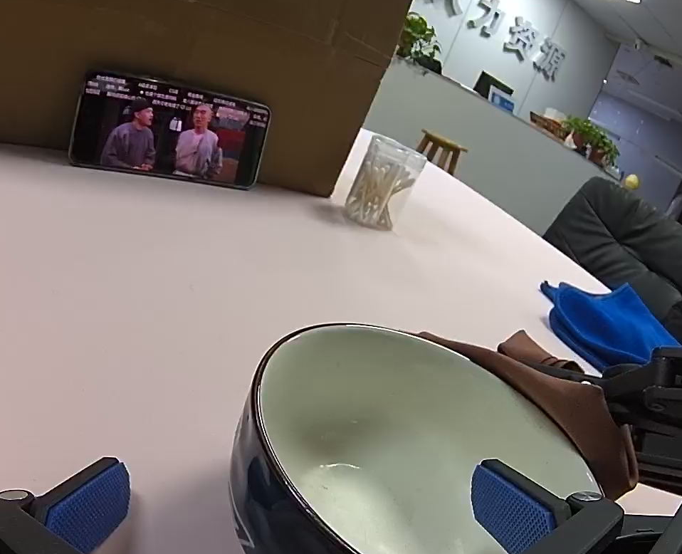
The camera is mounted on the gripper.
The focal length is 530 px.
the spot at pixel x=626, y=106 distance from viewpoint ... 5727 mm.
farther from viewpoint the spot at pixel x=602, y=75 vs the spot at pixel x=235, y=381 ... The spot at pixel x=602, y=75.
distance camera to the spot at pixel x=120, y=48 ... 375 mm.
the spot at pixel x=92, y=292 camera depth ... 239 mm.
